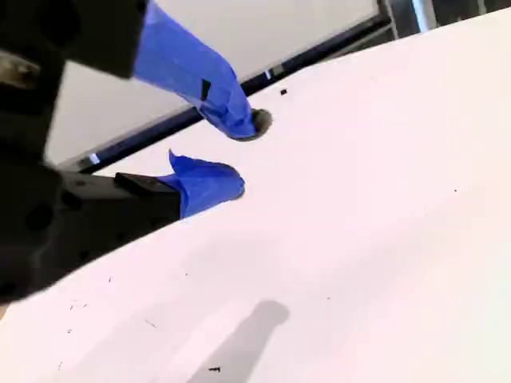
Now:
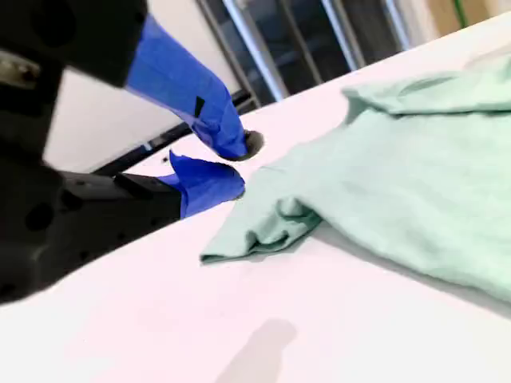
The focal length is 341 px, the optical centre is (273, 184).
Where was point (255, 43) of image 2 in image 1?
out of view
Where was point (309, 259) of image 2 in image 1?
[464, 267]
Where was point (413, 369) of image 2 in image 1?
out of view
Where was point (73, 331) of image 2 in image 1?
[185, 261]
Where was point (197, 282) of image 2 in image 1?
[306, 248]
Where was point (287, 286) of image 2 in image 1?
[426, 297]
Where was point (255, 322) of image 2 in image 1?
[377, 332]
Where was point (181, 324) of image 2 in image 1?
[285, 295]
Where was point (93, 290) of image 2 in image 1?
[206, 222]
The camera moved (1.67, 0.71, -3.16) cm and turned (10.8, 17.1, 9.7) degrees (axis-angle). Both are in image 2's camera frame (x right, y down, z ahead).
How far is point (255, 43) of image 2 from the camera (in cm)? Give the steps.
Match in image 1: out of view, so can't triangulate
Estimated depth ≈ 175.1 cm
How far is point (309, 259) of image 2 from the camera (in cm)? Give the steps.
Match in image 1: (464, 267)
Lens distortion: too large to triangulate
Estimated depth ≈ 15.3 cm
